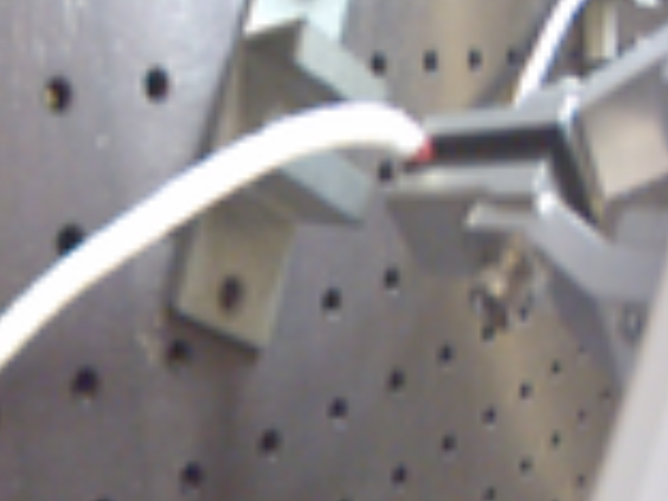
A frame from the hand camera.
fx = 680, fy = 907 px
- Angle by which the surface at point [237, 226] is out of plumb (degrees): 88
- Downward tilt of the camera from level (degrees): 48
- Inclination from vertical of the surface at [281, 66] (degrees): 17
